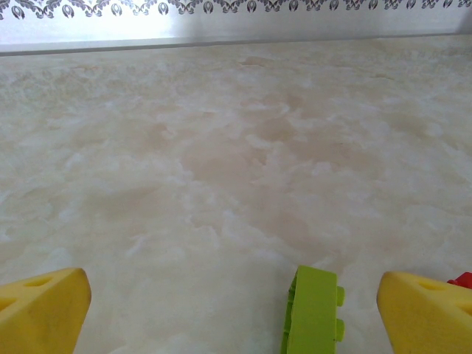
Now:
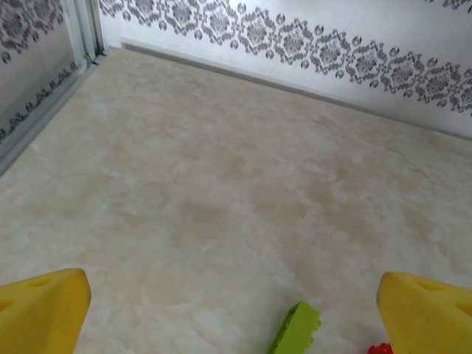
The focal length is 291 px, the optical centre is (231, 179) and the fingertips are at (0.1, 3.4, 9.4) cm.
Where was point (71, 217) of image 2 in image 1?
out of view
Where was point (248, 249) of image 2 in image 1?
[200, 228]
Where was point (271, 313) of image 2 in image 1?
[262, 308]
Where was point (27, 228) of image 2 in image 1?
out of view
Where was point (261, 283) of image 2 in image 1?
[233, 269]
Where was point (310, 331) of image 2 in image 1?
[333, 309]
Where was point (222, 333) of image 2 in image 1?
out of view
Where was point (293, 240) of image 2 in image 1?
[261, 195]
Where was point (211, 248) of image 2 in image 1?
[141, 247]
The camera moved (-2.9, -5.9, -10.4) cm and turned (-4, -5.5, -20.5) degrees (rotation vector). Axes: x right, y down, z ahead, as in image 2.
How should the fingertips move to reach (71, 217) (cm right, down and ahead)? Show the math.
Same point in image 1: out of view, so can't triangulate
Depth by eye ≈ 29.0 cm
Right of the camera ≈ -16.1 cm
Down from the camera ≈ 3.9 cm
From the fingertips = (right, down, depth) - fingertips = (-16.1, 3.9, 29.0) - (0.1, 3.4, 9.4) = (-16.2, 0.5, 19.6) cm
If I closed now, would that point be between the fingertips? no
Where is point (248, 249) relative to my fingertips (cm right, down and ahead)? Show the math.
Same point in image 1: (200, 228)
Lens distortion: small
With the camera's turn undone = (200, 228) rotated by (4, 5.5, 20.5) degrees = (216, 199)
Shift in y = 199 - 249 = -50 px
Pixels from centre = 199 - 179 = 20 px
Depth = (focal length * move down - pixels from centre * move ahead) / shift = (291 * (-5.9) - 20 * (-10.4)) / (-50) = (-1716.9 - (-208)) / (-50) = -1508.9 / (-50) = 30.2 cm
Right of the camera = (x - centre x) * depth / focal length = (248 - 231) * 30.2 / 291 = 1.8 cm
Down from the camera = (y - centre y) * depth / focal length = (249 - 179) * 30.2 / 291 = 7.3 cm
From the fingertips = (right, down, depth) - fingertips = (1.8, 7.3, 30.2) - (0.1, 3.4, 9.4) = (1.7, 3.9, 20.8) cm
If I closed now, would that point be between the fingertips? no
